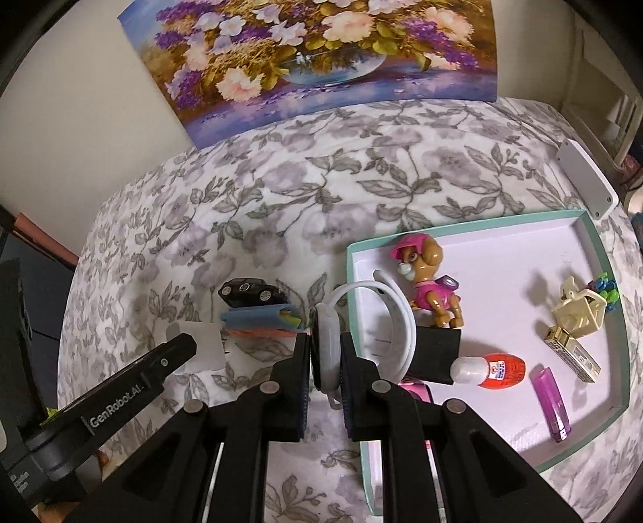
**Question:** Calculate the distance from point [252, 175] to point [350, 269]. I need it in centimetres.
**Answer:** It's about 22.3 cm.

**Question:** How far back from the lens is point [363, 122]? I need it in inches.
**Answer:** About 12.3 in.

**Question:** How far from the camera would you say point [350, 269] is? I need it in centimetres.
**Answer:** Looks like 20.7 cm.

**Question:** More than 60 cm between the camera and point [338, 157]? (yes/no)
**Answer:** No

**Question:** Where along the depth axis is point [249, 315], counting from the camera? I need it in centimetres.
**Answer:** 20.2 cm or so.

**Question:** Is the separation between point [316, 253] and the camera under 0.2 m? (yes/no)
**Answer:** No

